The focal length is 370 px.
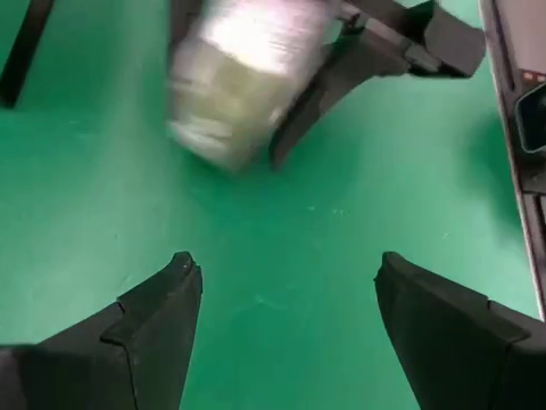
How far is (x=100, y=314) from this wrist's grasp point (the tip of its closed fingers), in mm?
56

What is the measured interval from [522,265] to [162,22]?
0.882ft

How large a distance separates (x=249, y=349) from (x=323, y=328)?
0.129 ft

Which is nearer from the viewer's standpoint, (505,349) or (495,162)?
(505,349)

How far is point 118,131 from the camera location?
0.20m

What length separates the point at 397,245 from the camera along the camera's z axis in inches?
8.43

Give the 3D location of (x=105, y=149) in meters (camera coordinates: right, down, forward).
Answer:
(-0.089, -0.029, 0.190)

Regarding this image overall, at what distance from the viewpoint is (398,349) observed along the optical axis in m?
0.09

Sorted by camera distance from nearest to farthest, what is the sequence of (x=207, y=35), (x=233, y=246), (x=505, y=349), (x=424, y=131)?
(x=505, y=349), (x=207, y=35), (x=233, y=246), (x=424, y=131)

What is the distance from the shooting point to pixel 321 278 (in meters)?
0.20

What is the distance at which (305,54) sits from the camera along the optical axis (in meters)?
0.15

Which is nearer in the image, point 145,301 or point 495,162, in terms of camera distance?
point 145,301

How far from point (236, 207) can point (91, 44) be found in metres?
0.13

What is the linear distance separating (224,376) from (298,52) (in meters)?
0.15

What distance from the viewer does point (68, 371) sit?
0.138ft

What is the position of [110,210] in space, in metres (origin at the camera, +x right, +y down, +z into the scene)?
(-0.081, 0.003, 0.180)

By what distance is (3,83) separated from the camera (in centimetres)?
18.7

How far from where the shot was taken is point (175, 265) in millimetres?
95

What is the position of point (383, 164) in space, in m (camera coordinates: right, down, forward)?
(0.068, -0.025, 0.231)

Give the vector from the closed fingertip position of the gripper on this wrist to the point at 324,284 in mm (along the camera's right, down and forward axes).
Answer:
(23, 22, 86)

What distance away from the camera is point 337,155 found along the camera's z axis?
0.23 meters

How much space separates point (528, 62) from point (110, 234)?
0.33 metres

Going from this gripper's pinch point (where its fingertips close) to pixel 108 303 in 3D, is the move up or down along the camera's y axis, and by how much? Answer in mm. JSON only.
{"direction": "down", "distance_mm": 26}

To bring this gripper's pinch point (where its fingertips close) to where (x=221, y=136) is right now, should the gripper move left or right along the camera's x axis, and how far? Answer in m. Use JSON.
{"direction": "left", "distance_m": 0.028}

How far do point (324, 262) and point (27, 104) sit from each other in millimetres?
179

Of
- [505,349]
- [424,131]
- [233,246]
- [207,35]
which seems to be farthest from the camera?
[424,131]

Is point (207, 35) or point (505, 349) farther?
point (207, 35)
